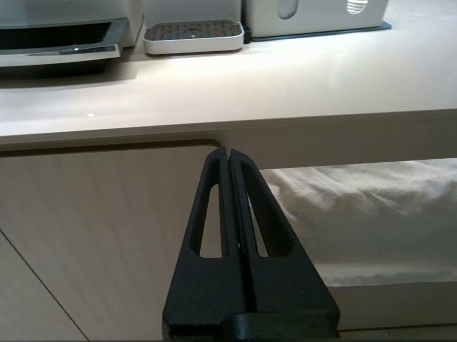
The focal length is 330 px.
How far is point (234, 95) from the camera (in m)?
0.494
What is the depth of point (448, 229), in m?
0.772
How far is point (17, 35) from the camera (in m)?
0.559
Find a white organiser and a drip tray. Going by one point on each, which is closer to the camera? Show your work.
White organiser: pixel (191, 17), depth ~ 64.4 cm
Drip tray: pixel (78, 42), depth ~ 52.5 cm
Depths: 52.5 < 64.4
Answer: drip tray
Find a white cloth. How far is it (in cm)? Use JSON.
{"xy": [401, 222], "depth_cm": 76.9}
